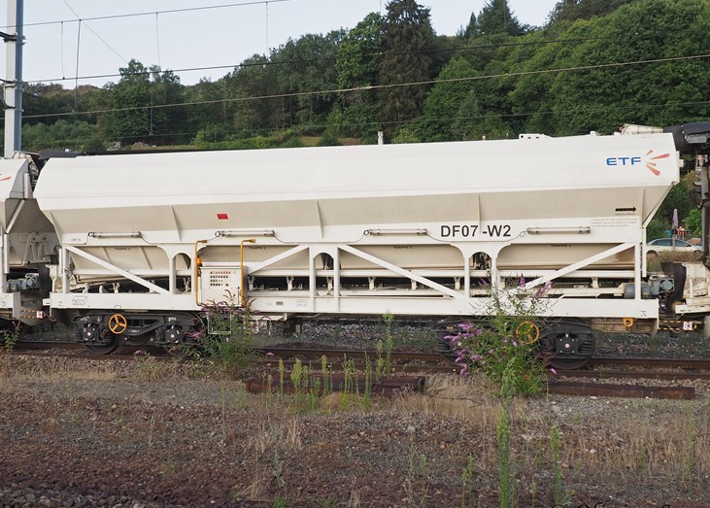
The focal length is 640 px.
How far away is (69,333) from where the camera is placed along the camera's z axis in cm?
1380

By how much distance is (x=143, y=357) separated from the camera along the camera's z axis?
10.9m

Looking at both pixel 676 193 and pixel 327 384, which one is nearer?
pixel 327 384

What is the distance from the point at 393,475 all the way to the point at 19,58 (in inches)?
652

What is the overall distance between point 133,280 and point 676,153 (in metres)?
8.66

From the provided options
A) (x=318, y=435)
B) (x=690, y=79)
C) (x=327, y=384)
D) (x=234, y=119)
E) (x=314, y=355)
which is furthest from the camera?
(x=234, y=119)

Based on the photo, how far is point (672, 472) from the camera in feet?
18.2

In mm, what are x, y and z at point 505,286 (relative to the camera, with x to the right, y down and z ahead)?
(2242, 478, 9585)

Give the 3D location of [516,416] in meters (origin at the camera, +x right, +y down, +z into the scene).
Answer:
(1.81, 1.83, 7.23)

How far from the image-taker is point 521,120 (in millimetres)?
48229

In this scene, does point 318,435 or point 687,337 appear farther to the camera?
point 687,337

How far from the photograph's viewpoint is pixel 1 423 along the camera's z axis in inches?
280

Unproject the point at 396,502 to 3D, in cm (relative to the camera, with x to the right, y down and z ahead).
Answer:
(32, 190, 489)

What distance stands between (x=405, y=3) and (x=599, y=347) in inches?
1889

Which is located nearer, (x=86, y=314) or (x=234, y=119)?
(x=86, y=314)

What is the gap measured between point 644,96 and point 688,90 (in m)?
2.35

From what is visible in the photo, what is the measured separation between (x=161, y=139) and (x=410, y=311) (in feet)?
151

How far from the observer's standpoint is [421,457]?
5660 mm

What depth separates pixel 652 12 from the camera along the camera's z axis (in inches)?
1535

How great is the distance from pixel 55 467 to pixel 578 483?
14.9 ft

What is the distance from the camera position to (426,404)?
7574 millimetres

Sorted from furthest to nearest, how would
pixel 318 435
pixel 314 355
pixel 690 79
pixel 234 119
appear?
pixel 234 119, pixel 690 79, pixel 314 355, pixel 318 435

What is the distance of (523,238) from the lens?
938 cm
